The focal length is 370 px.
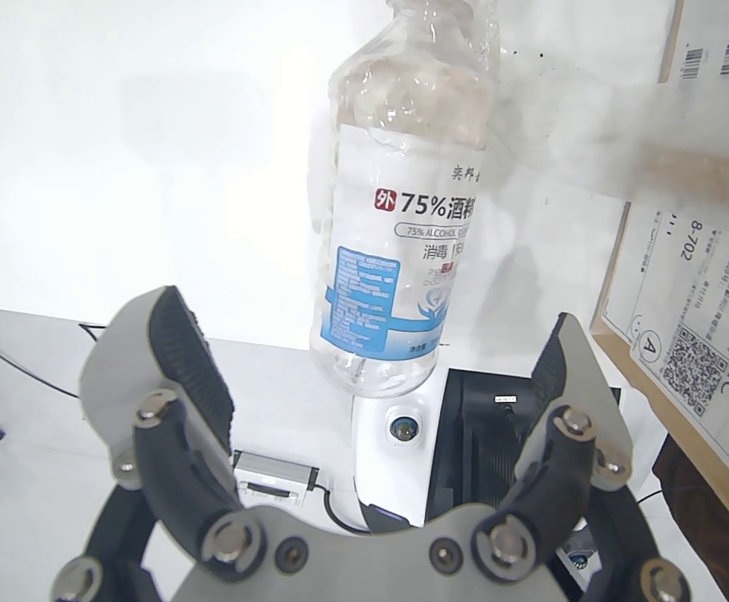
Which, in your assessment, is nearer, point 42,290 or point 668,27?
point 668,27

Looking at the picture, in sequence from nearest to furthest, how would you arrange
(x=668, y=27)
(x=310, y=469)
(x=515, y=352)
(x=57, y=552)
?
(x=668, y=27) → (x=515, y=352) → (x=310, y=469) → (x=57, y=552)

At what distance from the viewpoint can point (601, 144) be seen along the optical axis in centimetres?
17.2

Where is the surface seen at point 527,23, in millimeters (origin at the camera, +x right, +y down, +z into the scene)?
(71, -122, 151)

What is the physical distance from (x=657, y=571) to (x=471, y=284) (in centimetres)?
16.3

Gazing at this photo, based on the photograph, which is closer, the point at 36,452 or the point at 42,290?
the point at 42,290

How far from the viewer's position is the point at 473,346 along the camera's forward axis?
231 mm

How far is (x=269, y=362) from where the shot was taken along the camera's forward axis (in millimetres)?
1064

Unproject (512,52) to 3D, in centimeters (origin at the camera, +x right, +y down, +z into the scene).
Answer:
(6.7, -11.2, 15.7)

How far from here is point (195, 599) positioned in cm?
5.7

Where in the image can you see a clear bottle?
(404,196)

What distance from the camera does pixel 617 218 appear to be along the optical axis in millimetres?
189

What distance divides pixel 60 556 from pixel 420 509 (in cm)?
172.3

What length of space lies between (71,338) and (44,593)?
149.2 cm

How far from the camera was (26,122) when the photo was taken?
185 millimetres

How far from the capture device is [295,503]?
3.857ft

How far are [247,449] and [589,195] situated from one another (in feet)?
4.077

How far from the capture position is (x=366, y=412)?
633 millimetres
